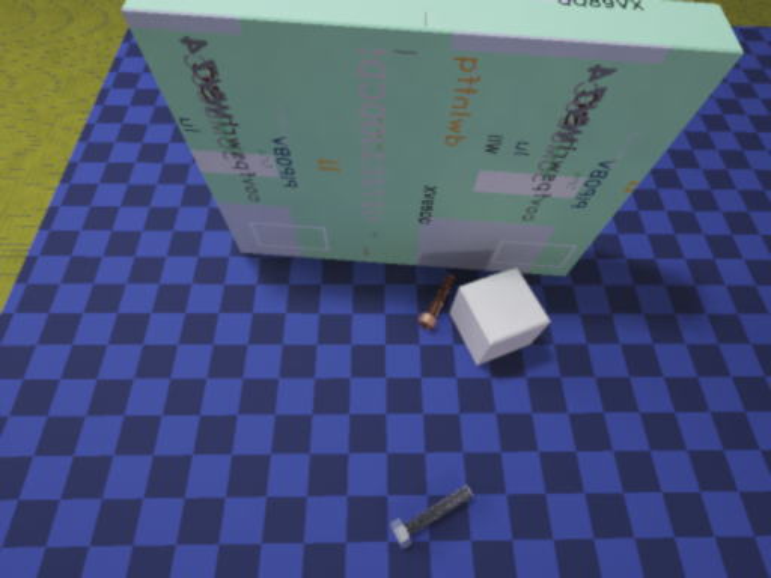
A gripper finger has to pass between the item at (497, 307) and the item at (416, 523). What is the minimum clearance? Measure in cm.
Approx. 8 centimeters.
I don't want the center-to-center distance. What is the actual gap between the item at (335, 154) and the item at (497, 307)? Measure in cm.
Approx. 2 centimeters.
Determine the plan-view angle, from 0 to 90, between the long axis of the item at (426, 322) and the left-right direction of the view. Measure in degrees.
Approx. 61°.
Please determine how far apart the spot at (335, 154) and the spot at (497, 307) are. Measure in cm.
Approx. 13 centimeters.
